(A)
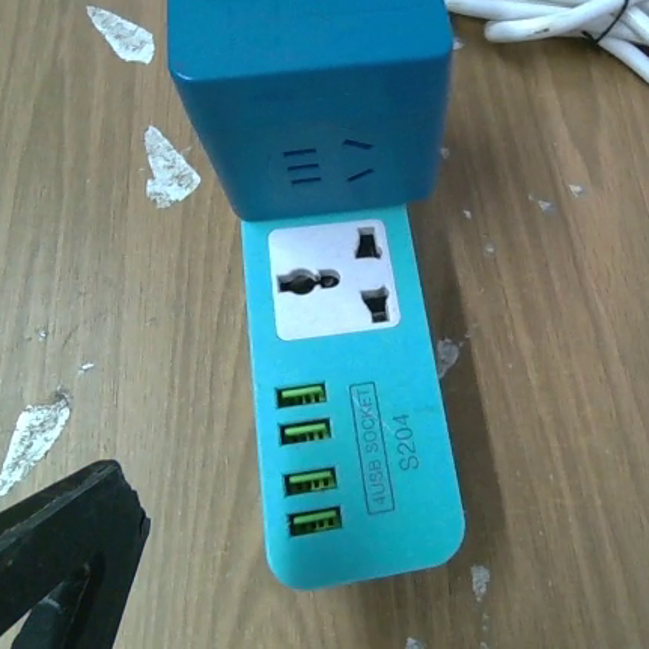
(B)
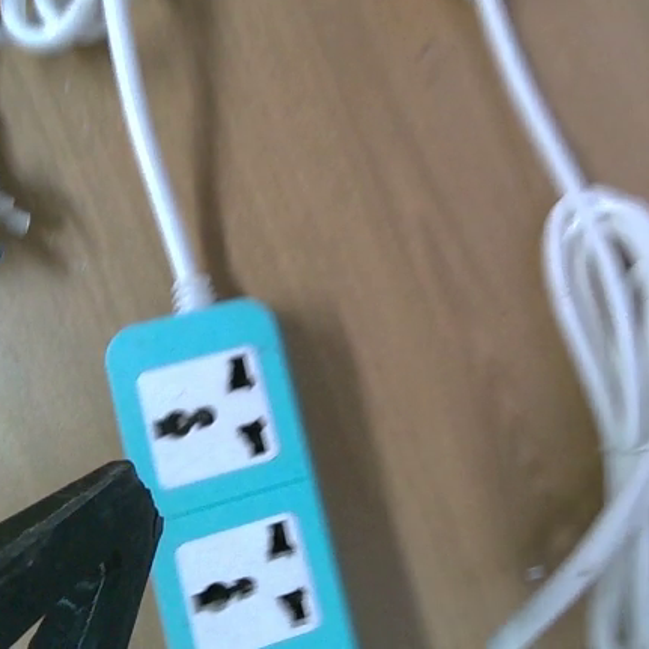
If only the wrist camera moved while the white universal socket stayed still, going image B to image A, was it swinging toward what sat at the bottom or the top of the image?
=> the bottom
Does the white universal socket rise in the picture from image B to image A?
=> yes
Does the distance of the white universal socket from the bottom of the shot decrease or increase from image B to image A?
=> increase
